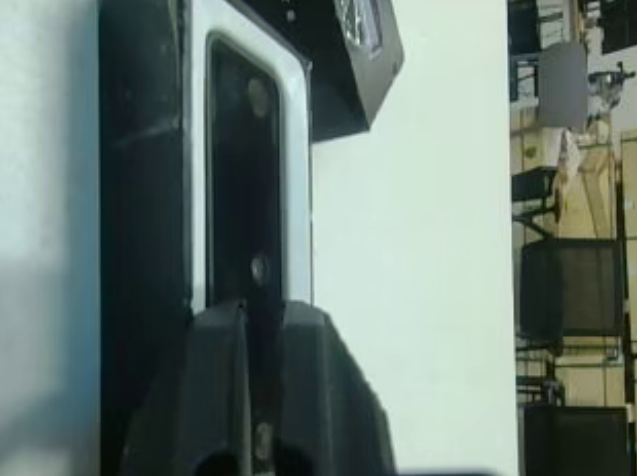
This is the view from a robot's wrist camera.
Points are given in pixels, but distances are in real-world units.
[request] Measure the spot at (x=578, y=298) to the spot at (x=27, y=425), straight line.
[reply] 2.702 m
[request] What distance separates the spot at (x=467, y=173) from the camera?
[reply] 0.460 m
[request] How far does the spot at (x=198, y=5) lie from the point of view of this shot?
[reply] 0.116 m
[request] Depth reading at the spot at (x=527, y=448)?
[reply] 2.411 m
[request] For the log: distance between the spot at (x=198, y=5) and the spot at (x=105, y=456)?
[reply] 0.083 m
[request] From this vantage point, how far off is the spot at (x=105, y=456)?
[reply] 0.104 m
